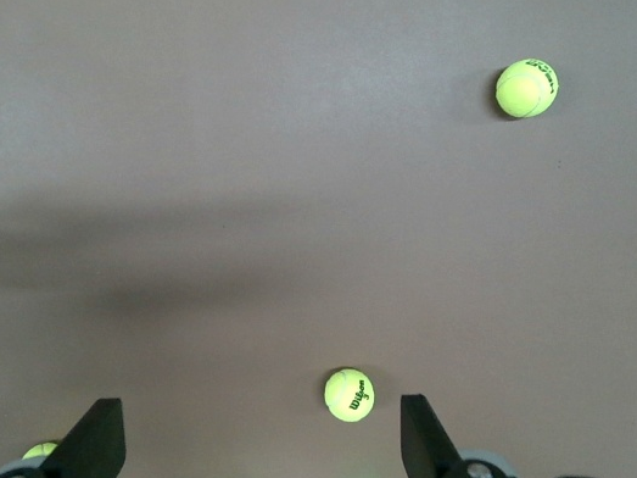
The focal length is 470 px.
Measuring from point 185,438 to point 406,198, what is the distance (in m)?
0.484

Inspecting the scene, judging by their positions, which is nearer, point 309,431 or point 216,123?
point 216,123

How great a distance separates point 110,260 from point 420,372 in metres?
0.469

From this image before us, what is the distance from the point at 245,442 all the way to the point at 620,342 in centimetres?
56.1

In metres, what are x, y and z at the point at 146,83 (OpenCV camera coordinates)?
(-0.221, -0.200, 0.590)

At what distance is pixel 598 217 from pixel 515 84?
0.225 meters

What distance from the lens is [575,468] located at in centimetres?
73.0

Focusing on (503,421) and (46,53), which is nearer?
(46,53)

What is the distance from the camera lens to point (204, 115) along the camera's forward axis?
1.973ft

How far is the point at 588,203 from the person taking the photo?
63.8 centimetres

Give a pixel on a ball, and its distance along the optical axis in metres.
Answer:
(348,394), 0.638 metres

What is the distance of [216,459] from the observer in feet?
2.351

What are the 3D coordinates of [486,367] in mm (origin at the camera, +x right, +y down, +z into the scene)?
(240, 184, 690)

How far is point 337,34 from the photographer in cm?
58.3

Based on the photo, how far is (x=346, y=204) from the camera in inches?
24.90

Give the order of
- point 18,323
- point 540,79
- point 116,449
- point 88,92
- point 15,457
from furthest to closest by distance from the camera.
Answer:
point 15,457, point 18,323, point 88,92, point 540,79, point 116,449

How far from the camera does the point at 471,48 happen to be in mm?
591

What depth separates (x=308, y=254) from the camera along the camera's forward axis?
647mm
